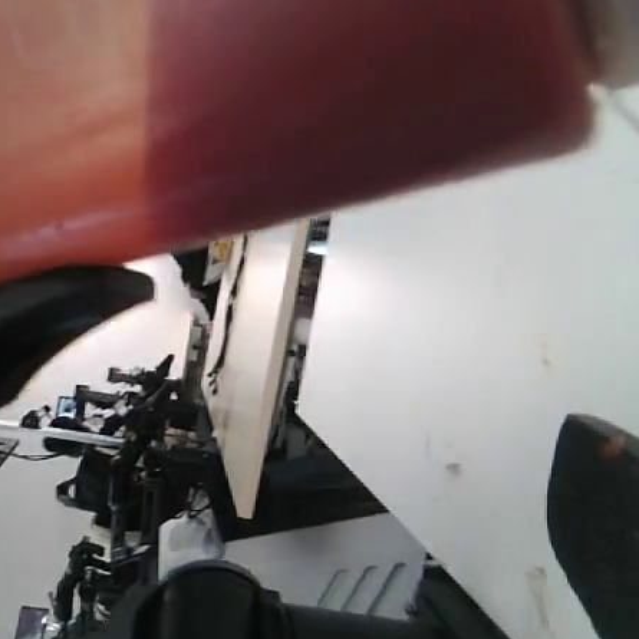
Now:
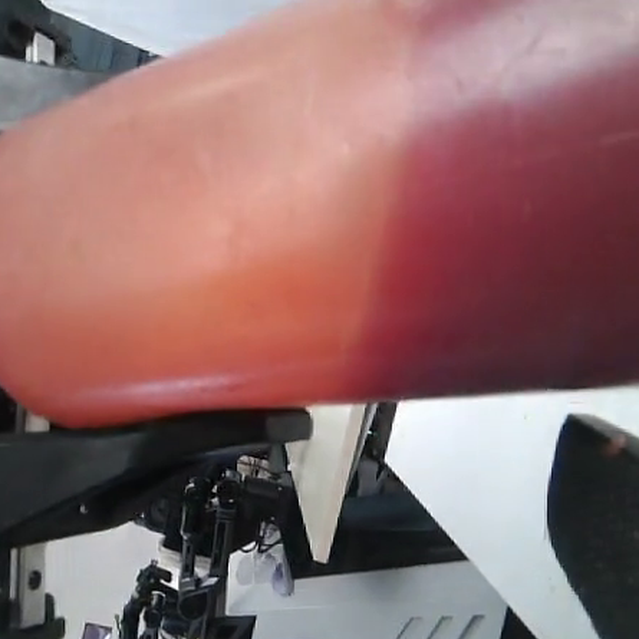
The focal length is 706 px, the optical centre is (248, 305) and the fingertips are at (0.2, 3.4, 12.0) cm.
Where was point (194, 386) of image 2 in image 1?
[34, 240]
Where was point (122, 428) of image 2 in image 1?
out of view
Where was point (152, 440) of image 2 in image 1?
[6, 298]
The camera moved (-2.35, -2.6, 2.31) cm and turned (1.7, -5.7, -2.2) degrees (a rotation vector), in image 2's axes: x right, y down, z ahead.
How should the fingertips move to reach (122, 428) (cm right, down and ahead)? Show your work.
Same point in image 1: out of view, so can't triangulate
Depth by eye ≈ 13.9 cm
Right of the camera = (x − centre x) × depth / focal length = (122 − 248) × 13.9 / 706 = -2.5 cm
Down from the camera = (y − centre y) × depth / focal length = (428 − 305) × 13.9 / 706 = 2.4 cm
Offset = (right, down, depth) − fingertips = (-2.5, 2.4, 13.9) − (0.2, 3.4, 12.0) = (-2.7, -1.0, 1.9) cm
Between the fingers? no
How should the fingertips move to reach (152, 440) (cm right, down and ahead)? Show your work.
Same point in image 1: (6, 298)
Lens distortion: small
Without the rotation = (6, 298) rotated by (-1.7, 5.7, 2.2) degrees = (82, 311)
Parallax in y = 311 − 440 = -129 px
Pixels from centre = 311 − 305 = 6 px
Depth = (focal length × move down − pixels from centre × move ahead) / parallax = (706 × (-2.6) − 6 × 2.31) / (-129) = (-1835.6 − 13.86) / (-129) = -1849.46 / (-129) = 14.3 cm
Right of the camera = (x − centre x) × depth / focal length = (152 − 248) × 14.3 / 706 = -1.9 cm
Down from the camera = (y − centre y) × depth / focal length = (440 − 305) × 14.3 / 706 = 2.7 cm
Offset = (right, down, depth) − fingertips = (-1.9, 2.7, 14.3) − (0.2, 3.4, 12.0) = (-2.1, -0.7, 2.3) cm
Between the fingers? no
